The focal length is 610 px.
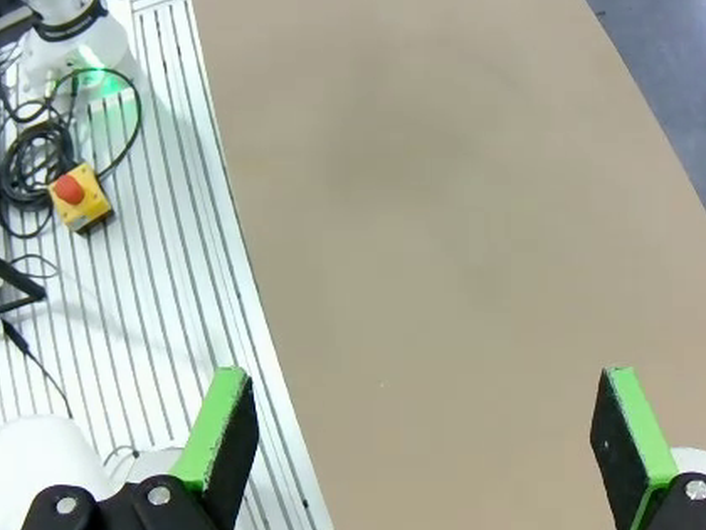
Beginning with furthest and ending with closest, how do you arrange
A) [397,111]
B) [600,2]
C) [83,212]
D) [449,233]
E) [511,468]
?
[600,2]
[83,212]
[397,111]
[449,233]
[511,468]

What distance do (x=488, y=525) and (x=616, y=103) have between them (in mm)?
596

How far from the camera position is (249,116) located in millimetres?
802

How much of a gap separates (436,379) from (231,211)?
41.8 centimetres

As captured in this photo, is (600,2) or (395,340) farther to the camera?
(600,2)

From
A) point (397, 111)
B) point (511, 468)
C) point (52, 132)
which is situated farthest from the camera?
point (52, 132)

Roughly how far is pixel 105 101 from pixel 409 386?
0.72 m

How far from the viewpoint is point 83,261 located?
2.941 feet

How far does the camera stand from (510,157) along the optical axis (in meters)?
0.77

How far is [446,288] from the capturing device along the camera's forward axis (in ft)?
2.36

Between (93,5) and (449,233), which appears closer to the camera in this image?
(449,233)

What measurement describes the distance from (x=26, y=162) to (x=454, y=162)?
2.376 ft

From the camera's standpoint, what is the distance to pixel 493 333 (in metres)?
0.70

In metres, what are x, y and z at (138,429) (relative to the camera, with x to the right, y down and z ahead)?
(-0.308, 0.236, 0.815)

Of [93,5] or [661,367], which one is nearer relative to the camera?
[661,367]

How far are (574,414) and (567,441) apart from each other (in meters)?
0.03

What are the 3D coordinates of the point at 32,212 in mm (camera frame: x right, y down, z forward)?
(-537, -79, 921)

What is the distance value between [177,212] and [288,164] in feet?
0.79

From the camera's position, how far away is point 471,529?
632 mm

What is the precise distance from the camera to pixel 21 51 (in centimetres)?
100.8

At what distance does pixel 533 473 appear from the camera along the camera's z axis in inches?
25.53

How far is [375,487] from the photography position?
0.65 metres

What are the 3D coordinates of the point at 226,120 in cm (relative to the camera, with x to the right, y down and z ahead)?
(-17.5, -19.4, 80.1)
